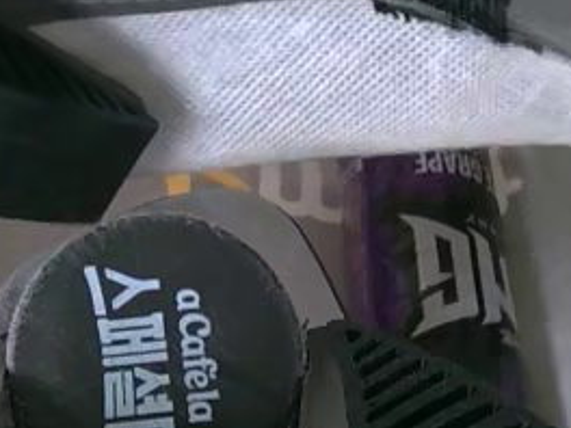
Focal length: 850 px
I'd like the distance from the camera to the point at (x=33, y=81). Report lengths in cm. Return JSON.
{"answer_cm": 13.0}
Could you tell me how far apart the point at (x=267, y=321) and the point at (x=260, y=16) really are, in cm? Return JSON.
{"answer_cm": 5.7}
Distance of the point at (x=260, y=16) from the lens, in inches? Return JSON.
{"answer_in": 5.6}
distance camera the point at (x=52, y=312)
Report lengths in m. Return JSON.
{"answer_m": 0.104}
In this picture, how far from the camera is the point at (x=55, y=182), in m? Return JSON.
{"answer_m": 0.137}
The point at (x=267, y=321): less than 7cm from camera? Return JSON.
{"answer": false}
